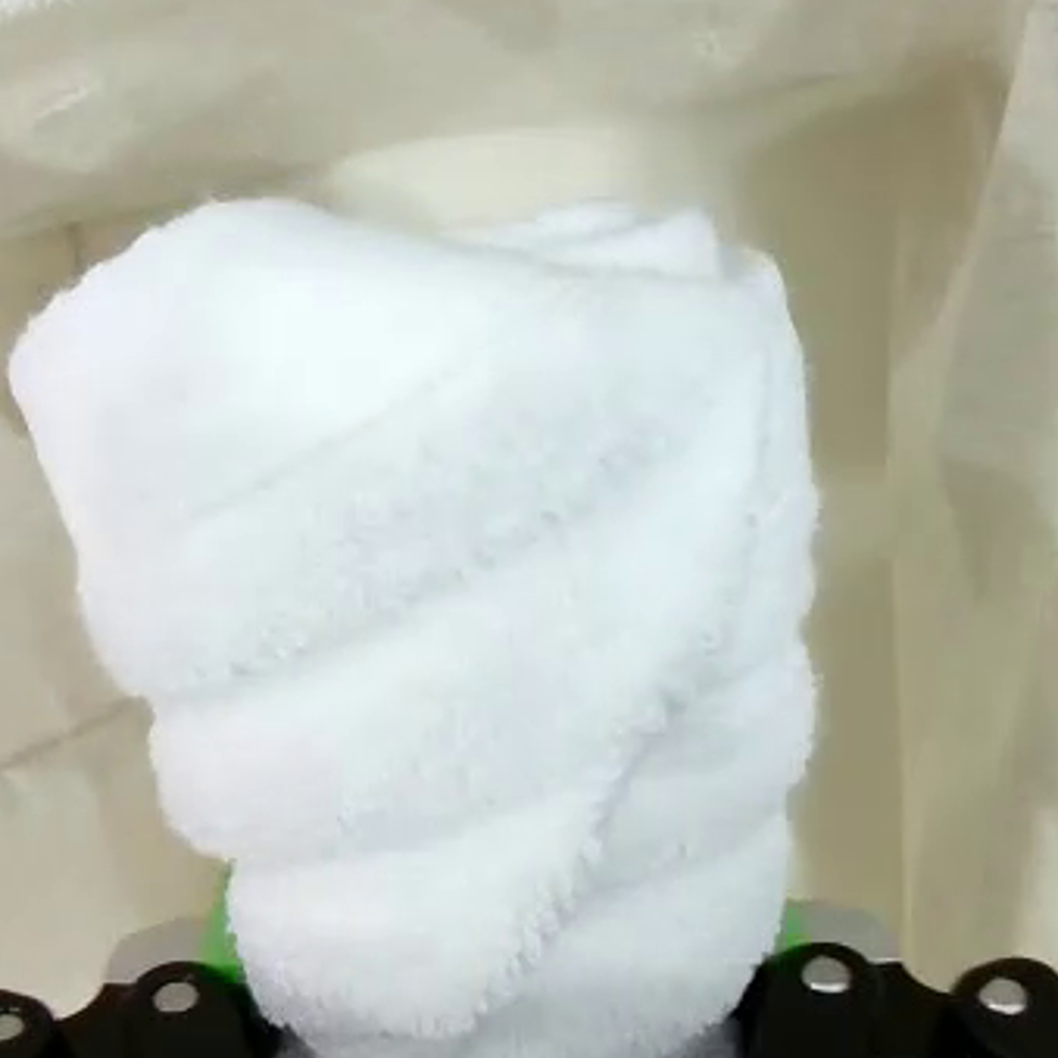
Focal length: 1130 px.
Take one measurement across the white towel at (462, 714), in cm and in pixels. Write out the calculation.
True size ≈ 6.3 cm
Edge pixels: (157, 714), (813, 714)
Apparent size = 813 - 157 = 656 px
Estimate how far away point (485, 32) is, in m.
0.162
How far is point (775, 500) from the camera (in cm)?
10.2
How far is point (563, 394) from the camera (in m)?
0.092
